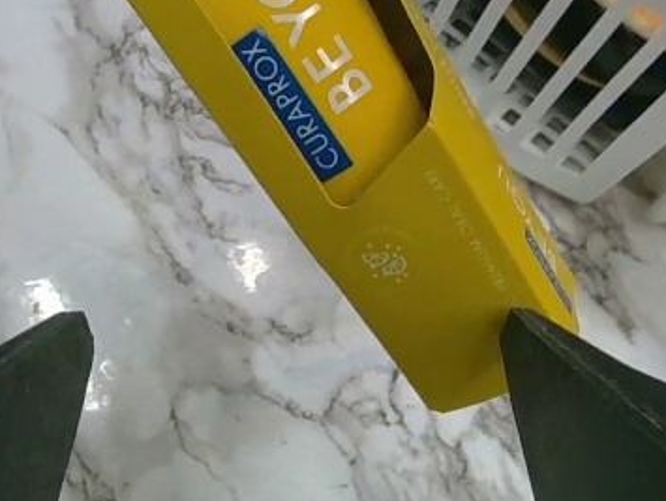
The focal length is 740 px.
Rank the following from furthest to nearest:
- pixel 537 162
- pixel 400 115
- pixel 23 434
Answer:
pixel 537 162, pixel 400 115, pixel 23 434

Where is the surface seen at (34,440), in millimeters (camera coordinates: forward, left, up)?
(121, 49, -31)

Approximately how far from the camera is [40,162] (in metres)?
0.316

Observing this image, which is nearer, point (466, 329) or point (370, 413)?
point (466, 329)

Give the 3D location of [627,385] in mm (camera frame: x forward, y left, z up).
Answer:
(101, -40, -18)

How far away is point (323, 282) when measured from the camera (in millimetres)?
331

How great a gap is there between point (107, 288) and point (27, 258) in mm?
34

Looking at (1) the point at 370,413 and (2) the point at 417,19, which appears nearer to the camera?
(2) the point at 417,19

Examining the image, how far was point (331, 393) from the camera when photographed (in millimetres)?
302

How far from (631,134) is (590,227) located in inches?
2.90

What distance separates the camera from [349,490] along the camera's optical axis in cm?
28.2

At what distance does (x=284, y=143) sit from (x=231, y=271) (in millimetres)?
182

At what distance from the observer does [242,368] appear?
29.5cm

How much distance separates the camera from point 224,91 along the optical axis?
138 millimetres

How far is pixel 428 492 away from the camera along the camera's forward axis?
0.959 feet

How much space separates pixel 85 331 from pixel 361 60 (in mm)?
77

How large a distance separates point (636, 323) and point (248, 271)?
204mm

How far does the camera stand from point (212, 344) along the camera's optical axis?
297 millimetres

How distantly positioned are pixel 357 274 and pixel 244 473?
0.484ft

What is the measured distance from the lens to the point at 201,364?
290 mm

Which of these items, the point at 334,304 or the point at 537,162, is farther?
the point at 537,162

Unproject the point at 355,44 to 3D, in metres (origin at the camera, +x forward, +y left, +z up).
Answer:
(0.139, -0.004, 0.039)

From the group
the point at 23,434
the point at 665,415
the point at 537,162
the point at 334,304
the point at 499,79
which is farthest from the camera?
the point at 537,162
